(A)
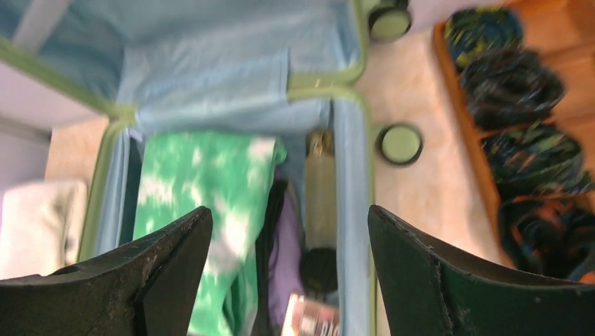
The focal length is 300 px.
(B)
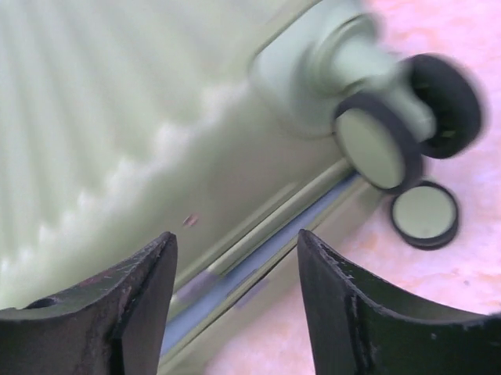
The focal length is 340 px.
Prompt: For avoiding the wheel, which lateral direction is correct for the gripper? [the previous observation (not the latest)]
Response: left

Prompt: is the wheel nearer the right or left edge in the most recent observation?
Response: right

